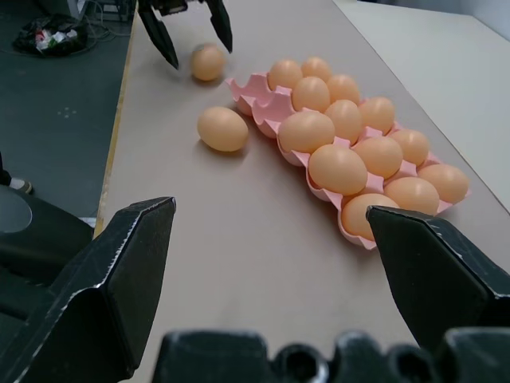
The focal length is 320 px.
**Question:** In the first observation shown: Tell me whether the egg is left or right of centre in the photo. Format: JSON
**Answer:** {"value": "right"}

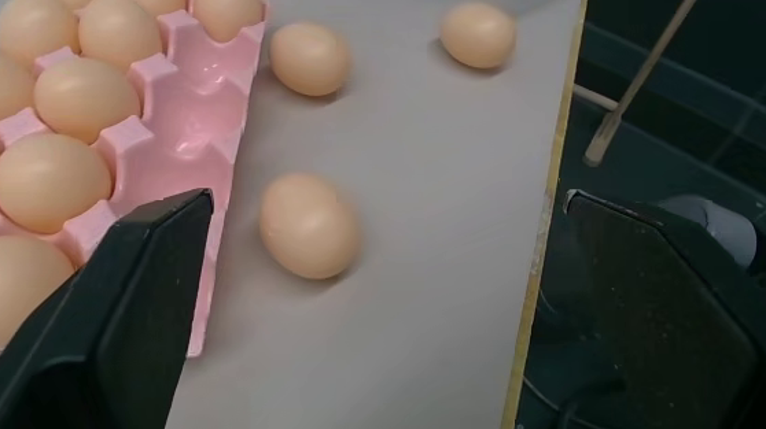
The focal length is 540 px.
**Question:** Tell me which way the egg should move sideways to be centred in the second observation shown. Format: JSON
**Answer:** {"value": "right"}

